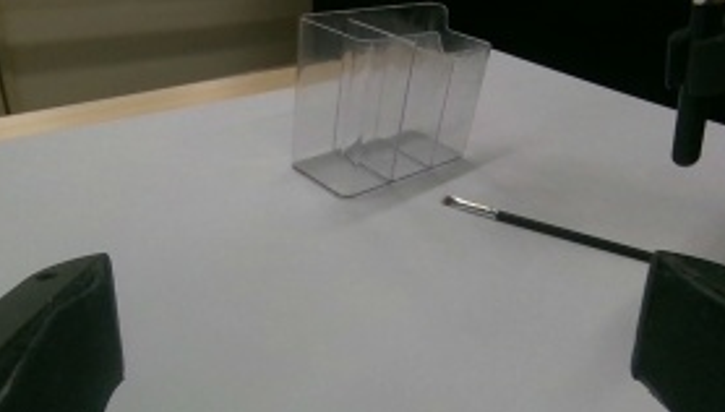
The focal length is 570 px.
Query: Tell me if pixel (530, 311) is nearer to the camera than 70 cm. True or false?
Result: True
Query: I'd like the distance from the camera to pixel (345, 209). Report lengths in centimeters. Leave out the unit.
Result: 35.2
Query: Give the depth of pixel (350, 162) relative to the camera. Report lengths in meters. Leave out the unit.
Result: 0.350
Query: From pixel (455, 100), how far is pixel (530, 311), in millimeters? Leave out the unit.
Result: 163
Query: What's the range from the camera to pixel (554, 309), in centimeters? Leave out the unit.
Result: 29.3
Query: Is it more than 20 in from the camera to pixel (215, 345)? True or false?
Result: False
